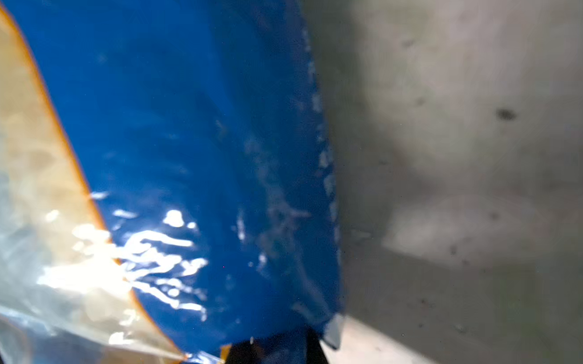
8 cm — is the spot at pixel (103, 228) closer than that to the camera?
yes
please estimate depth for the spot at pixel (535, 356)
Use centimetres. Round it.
7 cm
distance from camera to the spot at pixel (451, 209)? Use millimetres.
69 mm
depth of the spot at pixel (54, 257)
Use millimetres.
69 mm
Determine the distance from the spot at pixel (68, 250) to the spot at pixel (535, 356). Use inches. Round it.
4 in
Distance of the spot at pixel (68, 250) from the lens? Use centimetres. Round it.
7 cm
